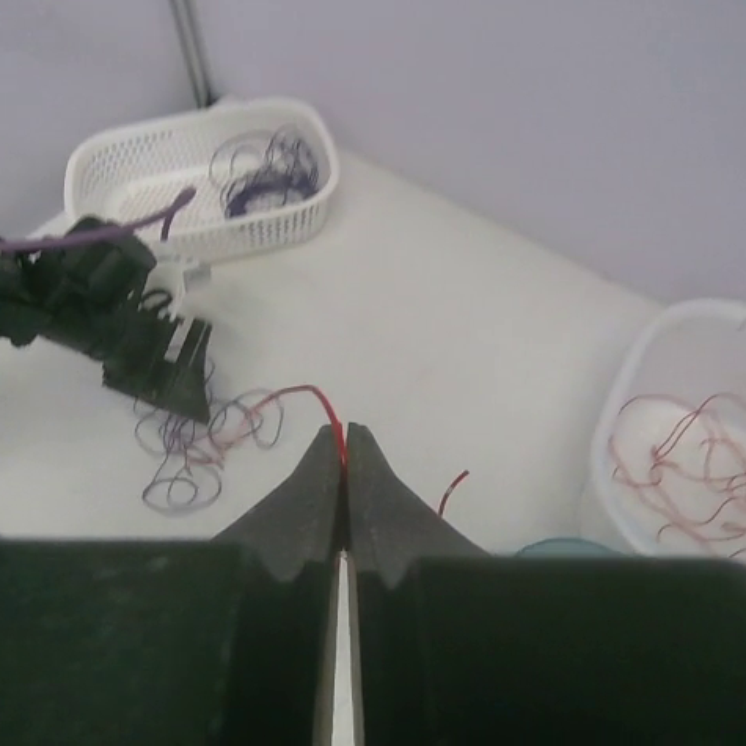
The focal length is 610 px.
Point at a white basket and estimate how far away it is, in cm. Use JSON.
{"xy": [126, 171], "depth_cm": 90.1}
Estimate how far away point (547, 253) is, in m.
0.827
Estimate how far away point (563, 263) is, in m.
0.818
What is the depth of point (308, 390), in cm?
72.2
